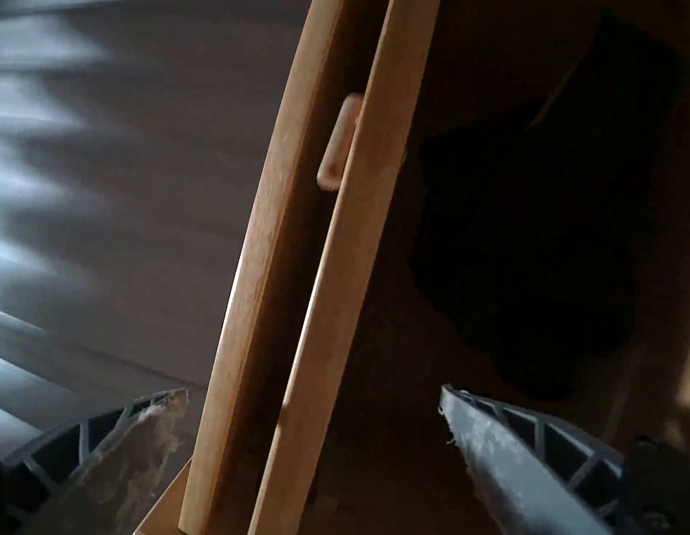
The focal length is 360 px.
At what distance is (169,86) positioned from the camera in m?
0.95

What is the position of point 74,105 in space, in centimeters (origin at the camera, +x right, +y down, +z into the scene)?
(-83.8, -52.4, 97.4)

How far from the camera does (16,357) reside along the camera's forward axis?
94.2 centimetres

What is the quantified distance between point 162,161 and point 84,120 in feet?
1.06

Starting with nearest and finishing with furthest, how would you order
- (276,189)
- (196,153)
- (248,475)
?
(276,189)
(248,475)
(196,153)

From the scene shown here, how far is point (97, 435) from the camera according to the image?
68 mm

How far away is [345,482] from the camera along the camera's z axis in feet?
0.74

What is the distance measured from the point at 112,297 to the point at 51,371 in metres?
0.33

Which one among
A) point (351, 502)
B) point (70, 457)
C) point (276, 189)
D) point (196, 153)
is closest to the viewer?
point (70, 457)

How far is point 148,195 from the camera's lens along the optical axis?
96.1cm

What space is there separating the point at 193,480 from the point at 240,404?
0.139 ft

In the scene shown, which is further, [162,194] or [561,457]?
[162,194]

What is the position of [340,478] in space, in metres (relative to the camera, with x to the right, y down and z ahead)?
(-0.001, 0.145, 0.229)

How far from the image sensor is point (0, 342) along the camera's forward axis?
0.94 metres

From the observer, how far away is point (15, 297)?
963 millimetres

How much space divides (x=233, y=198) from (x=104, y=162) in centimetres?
43.1

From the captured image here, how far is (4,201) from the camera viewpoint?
980 mm

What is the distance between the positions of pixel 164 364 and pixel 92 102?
2.732ft

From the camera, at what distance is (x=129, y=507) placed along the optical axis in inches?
2.66

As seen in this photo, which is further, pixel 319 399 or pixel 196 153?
pixel 196 153

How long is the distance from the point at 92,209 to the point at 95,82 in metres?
0.40

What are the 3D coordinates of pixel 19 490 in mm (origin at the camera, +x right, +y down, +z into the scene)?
(-61, 41, 48)
